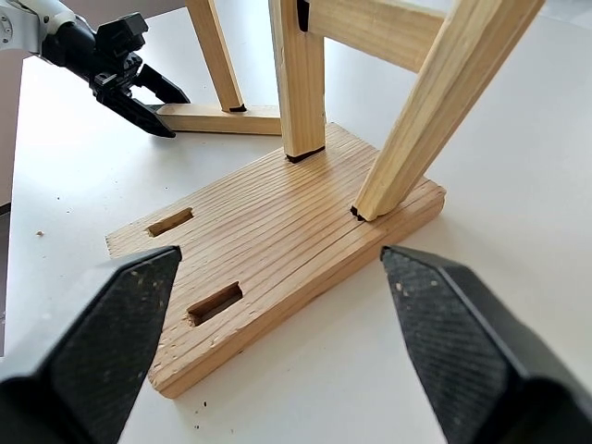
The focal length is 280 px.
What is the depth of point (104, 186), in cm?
29.3
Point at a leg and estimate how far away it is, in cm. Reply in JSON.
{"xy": [299, 50], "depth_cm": 19.6}
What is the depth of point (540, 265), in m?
0.189
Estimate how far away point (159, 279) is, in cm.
8.6
